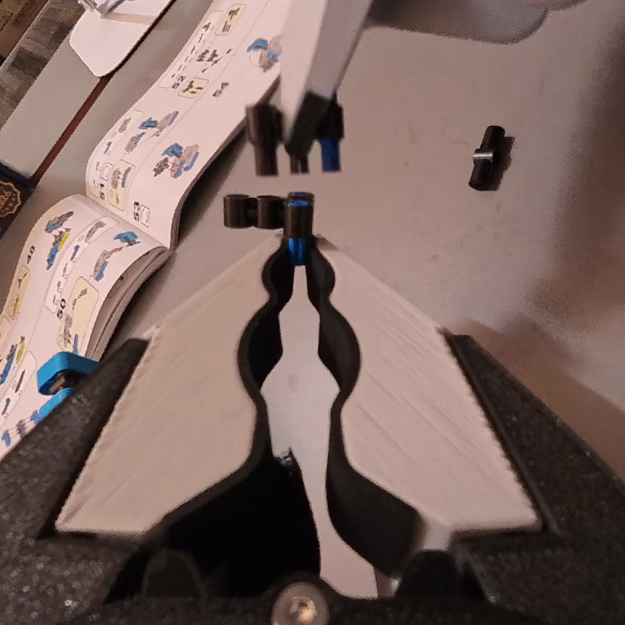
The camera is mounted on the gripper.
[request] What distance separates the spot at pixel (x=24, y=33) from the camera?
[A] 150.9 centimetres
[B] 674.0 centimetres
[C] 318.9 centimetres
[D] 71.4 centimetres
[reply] C
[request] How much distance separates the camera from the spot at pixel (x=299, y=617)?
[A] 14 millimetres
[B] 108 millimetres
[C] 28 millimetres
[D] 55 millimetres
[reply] D
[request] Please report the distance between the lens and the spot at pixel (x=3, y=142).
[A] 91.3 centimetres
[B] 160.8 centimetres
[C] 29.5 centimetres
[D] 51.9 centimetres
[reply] D
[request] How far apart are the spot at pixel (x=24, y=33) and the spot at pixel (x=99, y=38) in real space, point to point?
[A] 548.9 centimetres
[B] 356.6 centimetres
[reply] B
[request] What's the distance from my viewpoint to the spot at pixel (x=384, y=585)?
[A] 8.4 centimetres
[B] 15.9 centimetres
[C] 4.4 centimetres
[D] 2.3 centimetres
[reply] B
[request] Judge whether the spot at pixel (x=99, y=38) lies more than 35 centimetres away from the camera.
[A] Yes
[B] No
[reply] A
